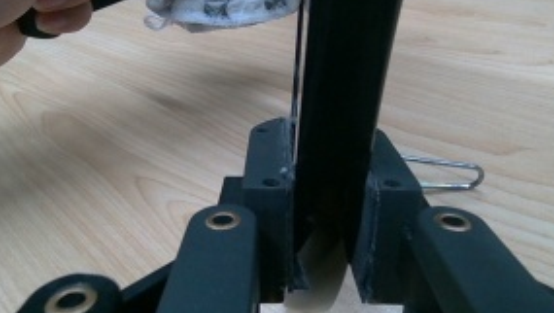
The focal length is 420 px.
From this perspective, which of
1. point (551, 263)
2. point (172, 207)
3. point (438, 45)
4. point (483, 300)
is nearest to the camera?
point (483, 300)

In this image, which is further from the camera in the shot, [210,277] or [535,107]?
[535,107]

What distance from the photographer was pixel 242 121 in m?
0.258

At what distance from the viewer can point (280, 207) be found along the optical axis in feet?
0.257

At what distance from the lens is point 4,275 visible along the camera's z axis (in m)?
0.186

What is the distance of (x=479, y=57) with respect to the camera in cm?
28.0

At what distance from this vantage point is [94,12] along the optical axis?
491 millimetres

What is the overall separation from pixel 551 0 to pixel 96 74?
1.233ft

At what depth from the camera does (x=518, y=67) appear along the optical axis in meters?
0.262

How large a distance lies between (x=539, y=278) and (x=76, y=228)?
0.643ft

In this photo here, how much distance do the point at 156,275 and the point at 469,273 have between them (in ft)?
0.161

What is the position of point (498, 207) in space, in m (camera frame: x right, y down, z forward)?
(0.093, 0.021, 0.177)

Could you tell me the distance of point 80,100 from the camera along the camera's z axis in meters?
0.313

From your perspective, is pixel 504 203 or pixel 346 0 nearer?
pixel 346 0

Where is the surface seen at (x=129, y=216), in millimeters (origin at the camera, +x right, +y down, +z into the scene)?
(-71, 29, 205)

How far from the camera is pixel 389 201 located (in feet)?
0.251

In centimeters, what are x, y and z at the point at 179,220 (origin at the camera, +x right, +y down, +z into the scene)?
(-4.5, 3.0, 19.8)

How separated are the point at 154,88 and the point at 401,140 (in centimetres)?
18.3

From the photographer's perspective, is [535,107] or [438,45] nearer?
[535,107]

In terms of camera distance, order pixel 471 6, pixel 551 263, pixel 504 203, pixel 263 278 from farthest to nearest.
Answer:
pixel 471 6 → pixel 504 203 → pixel 551 263 → pixel 263 278

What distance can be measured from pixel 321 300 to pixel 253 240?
0.036 metres

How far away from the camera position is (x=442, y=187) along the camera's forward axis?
0.622 ft

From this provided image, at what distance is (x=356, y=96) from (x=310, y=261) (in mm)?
38
